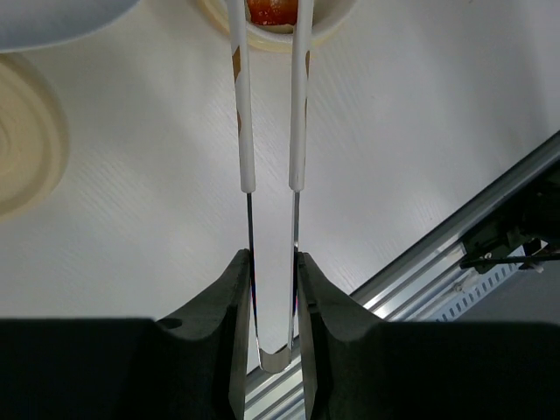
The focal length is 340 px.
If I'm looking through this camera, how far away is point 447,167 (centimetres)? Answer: Roughly 35.4 cm.
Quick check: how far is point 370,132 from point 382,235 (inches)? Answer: Roughly 4.5 in.
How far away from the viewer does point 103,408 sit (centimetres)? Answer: Roughly 2.9 cm.
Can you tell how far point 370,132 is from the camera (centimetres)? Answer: Roughly 31.0 cm.
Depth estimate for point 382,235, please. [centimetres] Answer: Roughly 36.3 cm.
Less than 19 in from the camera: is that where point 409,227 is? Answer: Yes.
